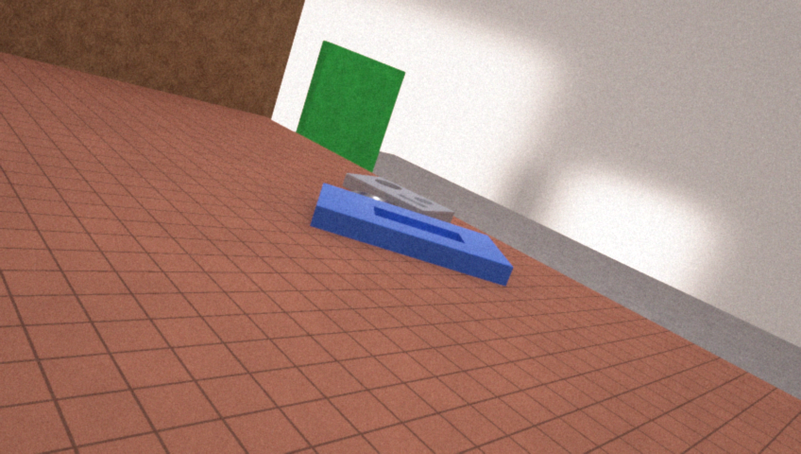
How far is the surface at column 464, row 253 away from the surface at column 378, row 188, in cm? 19.2
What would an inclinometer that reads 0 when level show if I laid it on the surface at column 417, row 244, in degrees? 90
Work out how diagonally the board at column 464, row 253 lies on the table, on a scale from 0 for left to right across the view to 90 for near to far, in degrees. 4
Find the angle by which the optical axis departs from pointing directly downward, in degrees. 77
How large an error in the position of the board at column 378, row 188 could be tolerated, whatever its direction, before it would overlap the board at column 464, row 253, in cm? 3.6
